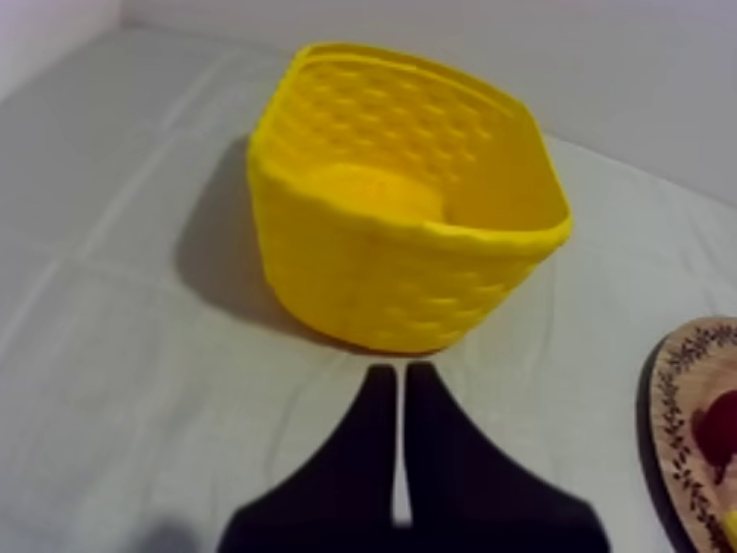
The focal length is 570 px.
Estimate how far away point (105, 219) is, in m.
0.396
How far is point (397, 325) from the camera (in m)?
0.342
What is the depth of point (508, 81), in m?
0.673
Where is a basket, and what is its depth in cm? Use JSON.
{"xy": [467, 199], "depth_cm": 47.2}
